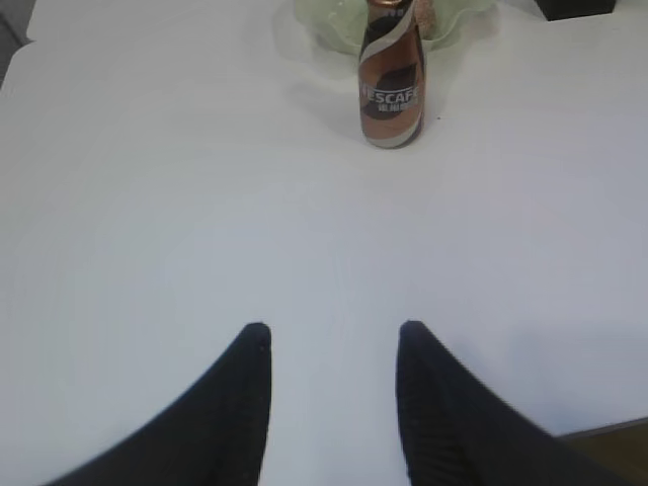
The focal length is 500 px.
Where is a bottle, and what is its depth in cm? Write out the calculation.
Position in the image: (392, 58)
Edges: (358, 74), (424, 74)
Apparent span = 424 - 358 = 66 px
True span ~ 5.3 cm
Depth = focal length * true span / apparent span = 500 * 5.3 / 66 = 40.2 cm
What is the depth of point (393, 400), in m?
0.324
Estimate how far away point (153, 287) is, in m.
0.395
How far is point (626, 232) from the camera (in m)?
0.379
